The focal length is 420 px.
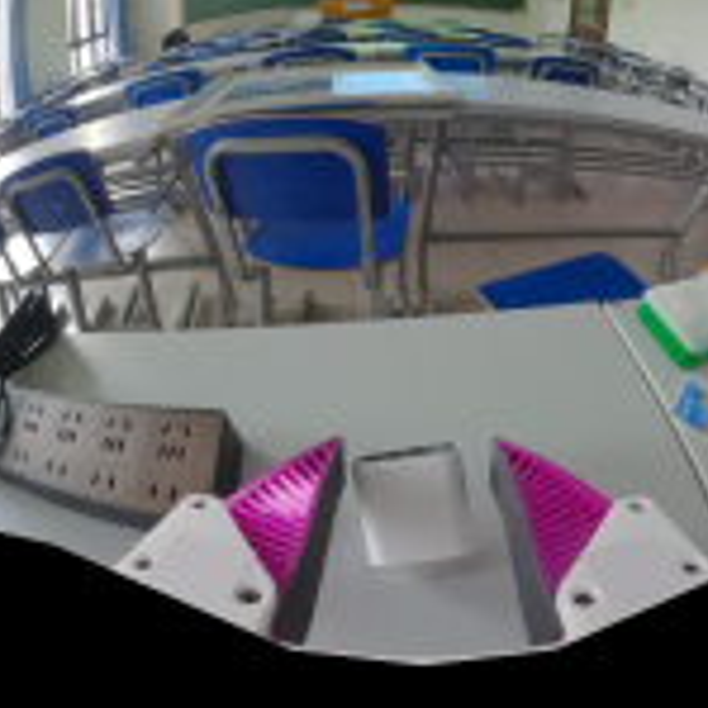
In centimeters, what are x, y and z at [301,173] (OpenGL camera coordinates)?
(-9.6, 29.7, -64.9)

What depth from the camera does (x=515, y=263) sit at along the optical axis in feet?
5.24

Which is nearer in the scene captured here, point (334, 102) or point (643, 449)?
point (643, 449)

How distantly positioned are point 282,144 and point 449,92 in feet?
1.21

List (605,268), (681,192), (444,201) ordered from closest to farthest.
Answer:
(605,268) → (444,201) → (681,192)

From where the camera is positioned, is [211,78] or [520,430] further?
[211,78]

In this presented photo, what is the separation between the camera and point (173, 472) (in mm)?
195

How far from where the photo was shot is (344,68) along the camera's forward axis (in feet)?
3.16

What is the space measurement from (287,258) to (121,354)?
0.65 m

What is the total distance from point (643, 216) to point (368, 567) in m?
2.45

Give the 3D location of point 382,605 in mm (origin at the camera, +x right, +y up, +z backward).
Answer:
(8, -124, -175)

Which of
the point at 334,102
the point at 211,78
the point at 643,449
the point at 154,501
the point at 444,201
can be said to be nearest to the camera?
the point at 154,501

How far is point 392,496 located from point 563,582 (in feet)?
0.26

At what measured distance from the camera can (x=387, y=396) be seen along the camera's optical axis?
262mm

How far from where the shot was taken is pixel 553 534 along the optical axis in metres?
0.09

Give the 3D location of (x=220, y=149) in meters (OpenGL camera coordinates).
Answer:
(-0.238, 0.329, -0.616)

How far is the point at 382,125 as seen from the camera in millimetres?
558

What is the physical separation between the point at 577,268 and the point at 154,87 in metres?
1.75

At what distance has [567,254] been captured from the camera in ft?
5.36

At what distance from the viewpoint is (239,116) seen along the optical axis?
2.281ft

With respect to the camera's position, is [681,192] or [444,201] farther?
[681,192]

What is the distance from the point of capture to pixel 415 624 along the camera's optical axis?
0.545ft

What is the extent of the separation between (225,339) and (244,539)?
227 mm
